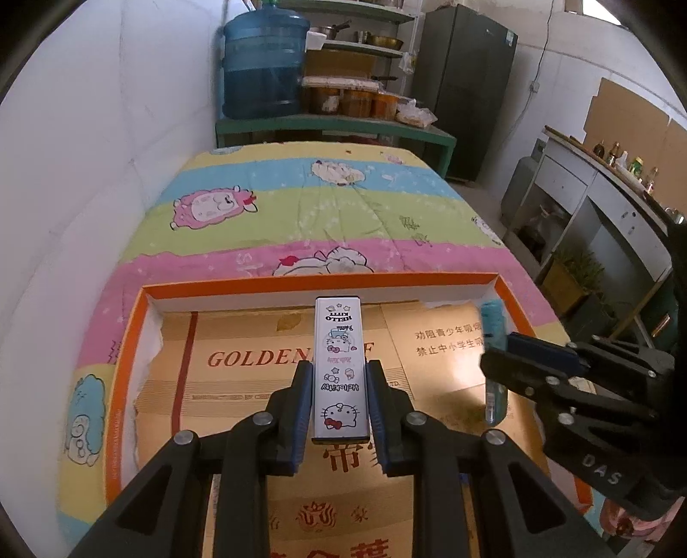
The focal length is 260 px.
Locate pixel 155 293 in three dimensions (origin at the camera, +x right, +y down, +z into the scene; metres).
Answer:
(-0.138, -0.005, 0.162)

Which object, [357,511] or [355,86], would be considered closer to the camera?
[357,511]

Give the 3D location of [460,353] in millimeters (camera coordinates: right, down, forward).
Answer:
(92, 41, 186)

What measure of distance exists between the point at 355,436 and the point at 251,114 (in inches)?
34.16

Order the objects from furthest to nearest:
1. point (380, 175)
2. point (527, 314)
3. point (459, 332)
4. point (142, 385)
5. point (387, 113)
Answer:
1. point (387, 113)
2. point (380, 175)
3. point (527, 314)
4. point (459, 332)
5. point (142, 385)

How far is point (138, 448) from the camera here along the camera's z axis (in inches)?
4.20

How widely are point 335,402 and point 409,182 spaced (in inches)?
15.67

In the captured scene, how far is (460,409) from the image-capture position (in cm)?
15.5

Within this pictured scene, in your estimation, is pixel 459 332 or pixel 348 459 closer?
pixel 348 459

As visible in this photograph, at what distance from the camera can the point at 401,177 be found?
41.2 centimetres

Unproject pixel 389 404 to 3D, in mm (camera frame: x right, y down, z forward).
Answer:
(17, 37, 88)

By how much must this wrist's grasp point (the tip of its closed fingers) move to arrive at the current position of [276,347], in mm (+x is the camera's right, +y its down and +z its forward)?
(-44, -2, 44)

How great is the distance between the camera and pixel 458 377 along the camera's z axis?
17.1 centimetres

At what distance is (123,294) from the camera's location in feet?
0.615

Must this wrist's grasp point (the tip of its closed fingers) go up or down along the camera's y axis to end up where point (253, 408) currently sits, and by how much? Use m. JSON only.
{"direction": "down", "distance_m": 0.031}

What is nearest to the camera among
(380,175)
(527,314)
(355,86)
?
(527,314)

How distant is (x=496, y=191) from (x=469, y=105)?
74.6cm

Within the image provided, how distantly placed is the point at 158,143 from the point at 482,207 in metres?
1.919

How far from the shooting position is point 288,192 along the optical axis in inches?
12.83

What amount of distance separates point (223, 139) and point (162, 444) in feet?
2.726

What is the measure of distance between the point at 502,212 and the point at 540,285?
2.318 feet

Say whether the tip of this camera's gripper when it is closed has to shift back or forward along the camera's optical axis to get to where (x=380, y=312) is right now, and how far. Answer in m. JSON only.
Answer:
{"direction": "forward", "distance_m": 0.075}

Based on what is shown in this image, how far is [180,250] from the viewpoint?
23.4 centimetres

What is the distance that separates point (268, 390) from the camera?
0.502ft

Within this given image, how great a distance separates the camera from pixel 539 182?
0.954 metres

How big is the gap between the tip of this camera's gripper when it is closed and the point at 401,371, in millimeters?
61

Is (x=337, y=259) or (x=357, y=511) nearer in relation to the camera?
(x=357, y=511)
